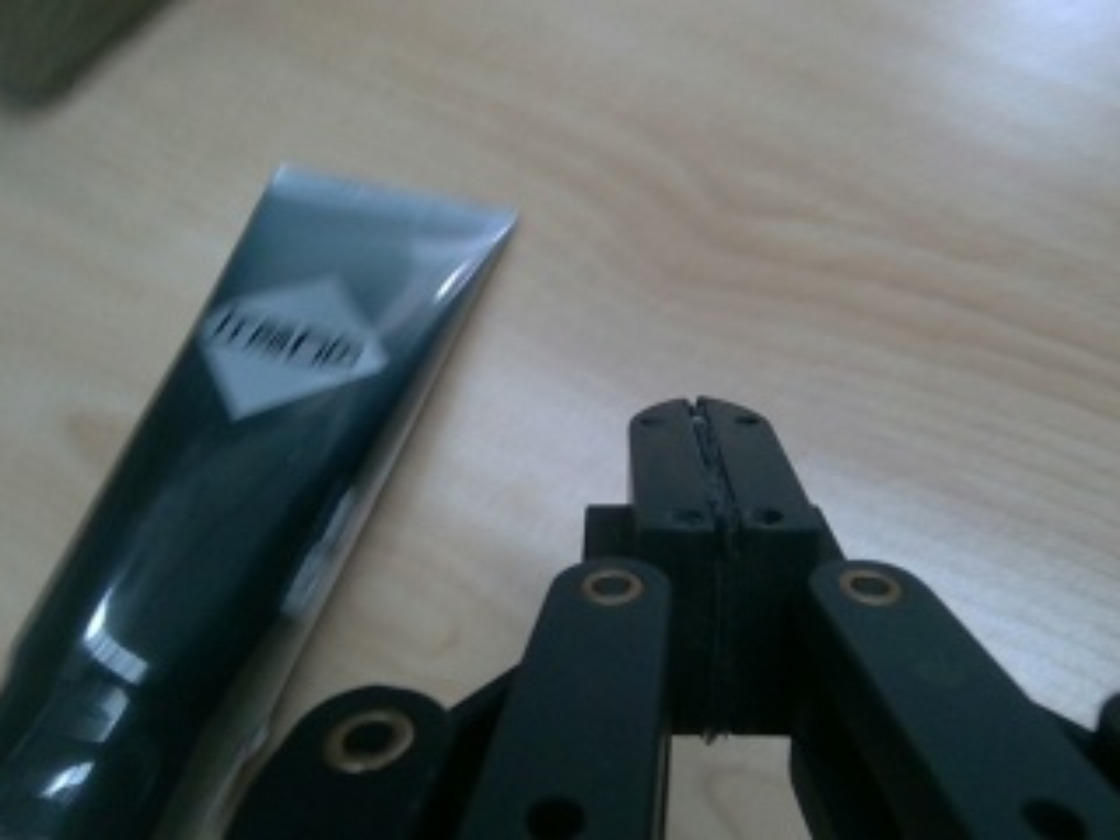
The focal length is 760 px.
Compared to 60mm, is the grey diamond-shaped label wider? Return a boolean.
false
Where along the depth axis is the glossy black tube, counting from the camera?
131mm
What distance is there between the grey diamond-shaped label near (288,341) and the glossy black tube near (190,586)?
51mm
